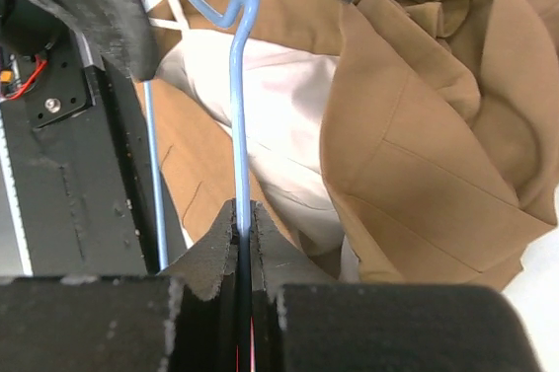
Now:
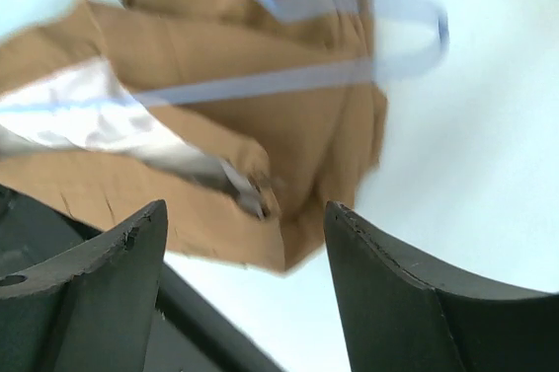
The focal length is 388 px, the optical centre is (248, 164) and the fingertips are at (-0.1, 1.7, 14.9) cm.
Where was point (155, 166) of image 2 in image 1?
[267, 193]
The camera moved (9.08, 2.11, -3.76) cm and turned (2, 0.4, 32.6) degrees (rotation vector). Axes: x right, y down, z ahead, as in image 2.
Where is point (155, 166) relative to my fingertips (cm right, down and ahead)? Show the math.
Same point in image 1: (267, 193)
Lens distortion: small
Corrected for the turn = (267, 193) rotated by (-2, -0.4, -32.6) degrees = (281, 192)
Disparity in x = 281 - 155 = 126 px
Pixels from centre = 281 - 248 = 33 px
Depth = (focal length · move right - pixels from centre · move ahead) / disparity = (388 · 9.08 - 33 · (-3.76)) / 126 = (3523.04 - (-124.08)) / 126 = 3647.12 / 126 = 28.9 cm
Right of the camera = (x - centre x) · depth / focal length = (155 - 248) · 28.9 / 388 = -6.9 cm
Down from the camera = (y - centre y) · depth / focal length = (166 - 164) · 28.9 / 388 = 0.1 cm
Offset = (right, down, depth) - fingertips = (-6.9, 0.1, 28.9) - (-0.1, 1.7, 14.9) = (-6.8, -1.6, 14.0) cm
Between the fingers? no
